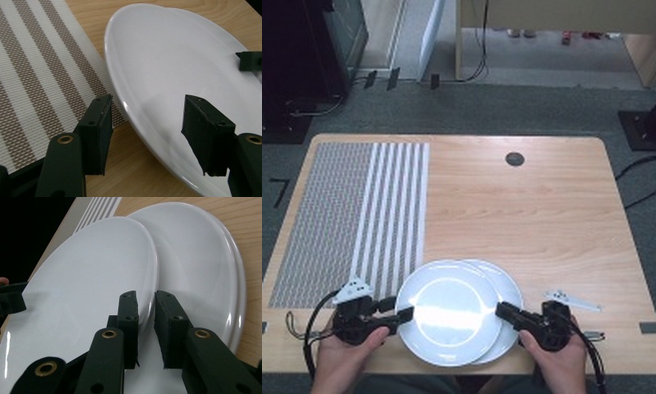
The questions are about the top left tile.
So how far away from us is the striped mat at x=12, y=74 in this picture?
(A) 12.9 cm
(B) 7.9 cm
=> (A)
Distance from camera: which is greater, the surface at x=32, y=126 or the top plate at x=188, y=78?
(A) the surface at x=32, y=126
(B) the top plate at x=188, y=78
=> (B)
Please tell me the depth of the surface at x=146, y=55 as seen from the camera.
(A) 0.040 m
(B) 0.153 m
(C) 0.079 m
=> (B)
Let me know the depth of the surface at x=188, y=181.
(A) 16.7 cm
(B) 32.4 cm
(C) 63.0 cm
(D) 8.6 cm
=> (D)
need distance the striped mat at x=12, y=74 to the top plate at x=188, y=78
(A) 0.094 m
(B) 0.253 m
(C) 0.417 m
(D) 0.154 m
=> (D)
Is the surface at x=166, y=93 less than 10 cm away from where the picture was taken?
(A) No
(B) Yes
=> (A)
